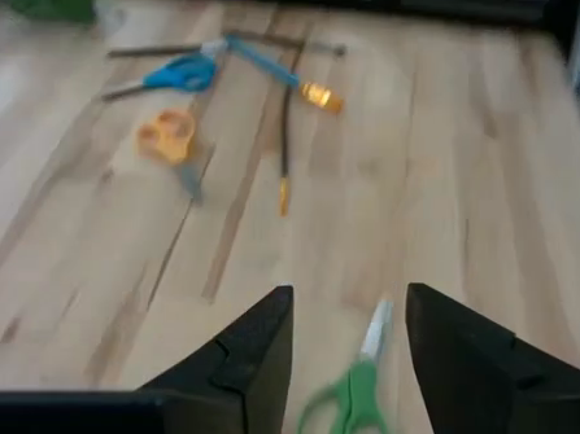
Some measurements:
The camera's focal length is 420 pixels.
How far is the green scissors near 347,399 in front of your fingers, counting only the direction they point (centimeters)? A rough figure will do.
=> 11 cm
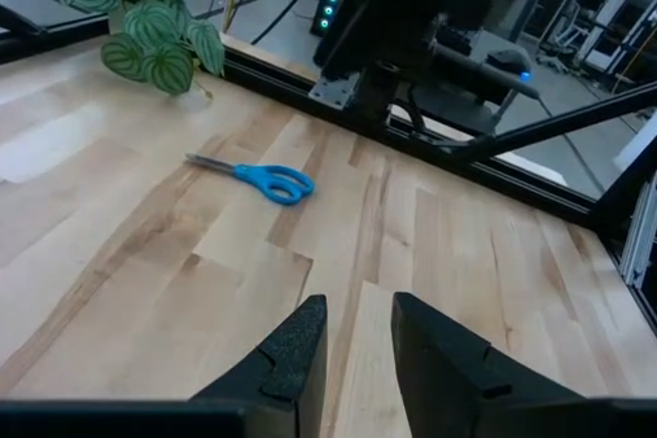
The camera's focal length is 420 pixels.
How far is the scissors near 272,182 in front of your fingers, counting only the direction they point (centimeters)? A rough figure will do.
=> 30 cm
